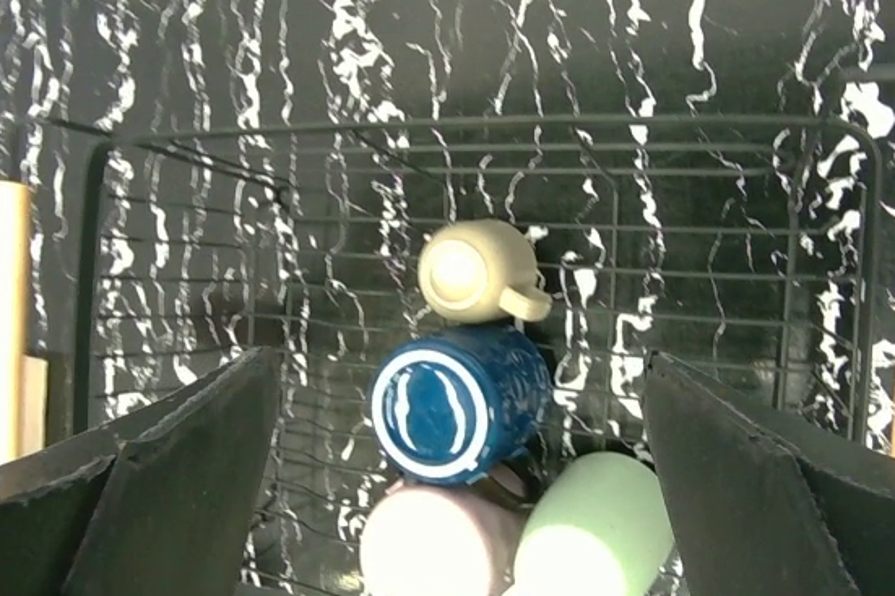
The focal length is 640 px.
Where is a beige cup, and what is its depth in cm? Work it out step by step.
Location: (476, 275)
Edges: (419, 273), (536, 269)
Size in pixels = sqrt((536 - 419)**2 + (273 - 269)**2) = 117 px
Real size ~ 7.3 cm
Distance from the camera = focal length * real size / size in pixels = 640 * 7.3 / 117 = 39.9 cm
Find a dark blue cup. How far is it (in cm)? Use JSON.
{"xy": [462, 393], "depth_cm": 34.2}
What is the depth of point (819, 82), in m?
0.37
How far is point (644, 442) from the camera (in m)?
0.41
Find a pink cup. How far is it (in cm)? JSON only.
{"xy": [436, 546], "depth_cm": 34.7}
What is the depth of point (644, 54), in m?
0.41
